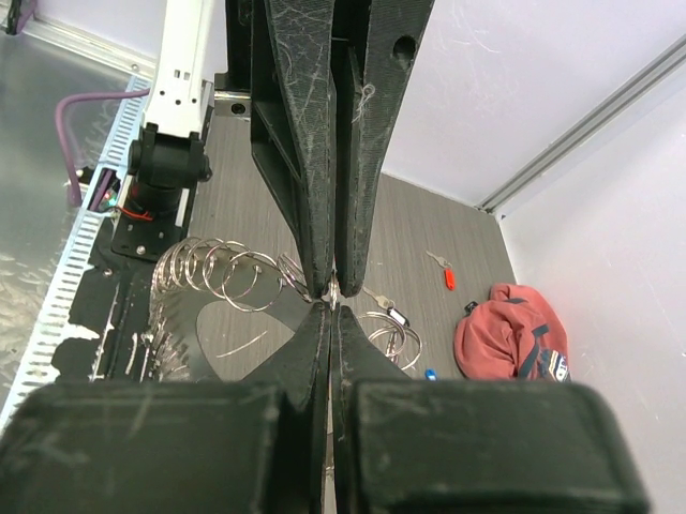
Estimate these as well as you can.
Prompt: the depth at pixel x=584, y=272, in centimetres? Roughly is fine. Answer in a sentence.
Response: The estimated depth of pixel x=584, y=272 from the camera is 83 centimetres.

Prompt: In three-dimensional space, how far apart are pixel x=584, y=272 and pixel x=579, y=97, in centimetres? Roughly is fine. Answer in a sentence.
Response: The estimated distance from pixel x=579, y=97 to pixel x=584, y=272 is 35 centimetres.

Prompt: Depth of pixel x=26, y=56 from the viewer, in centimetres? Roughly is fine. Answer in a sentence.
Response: The distance from the camera to pixel x=26, y=56 is 62 centimetres.

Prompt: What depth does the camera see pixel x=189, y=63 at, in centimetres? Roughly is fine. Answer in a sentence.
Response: The z-distance from the camera to pixel x=189, y=63 is 46 centimetres.

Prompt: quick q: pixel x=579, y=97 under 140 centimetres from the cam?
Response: Yes.

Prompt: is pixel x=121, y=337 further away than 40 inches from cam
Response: No.

